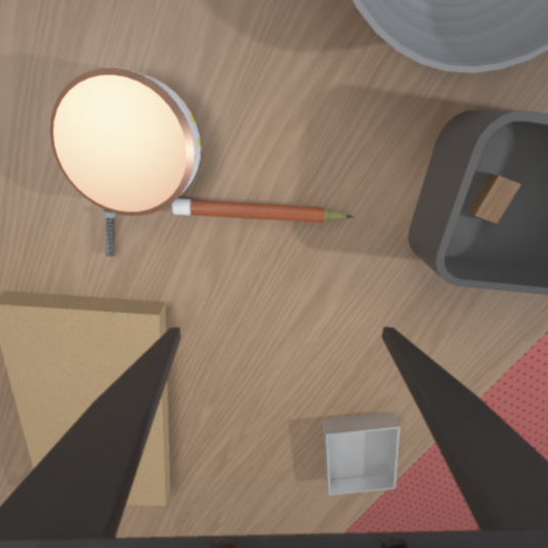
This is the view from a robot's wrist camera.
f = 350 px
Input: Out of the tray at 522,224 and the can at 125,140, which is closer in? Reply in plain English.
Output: The closer one is the can.
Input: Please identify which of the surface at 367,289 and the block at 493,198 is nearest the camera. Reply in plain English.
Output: The block at 493,198 is closest.
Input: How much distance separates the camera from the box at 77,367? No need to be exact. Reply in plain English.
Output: Estimated at 11 inches.
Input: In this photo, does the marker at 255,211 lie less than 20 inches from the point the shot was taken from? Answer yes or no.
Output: Yes
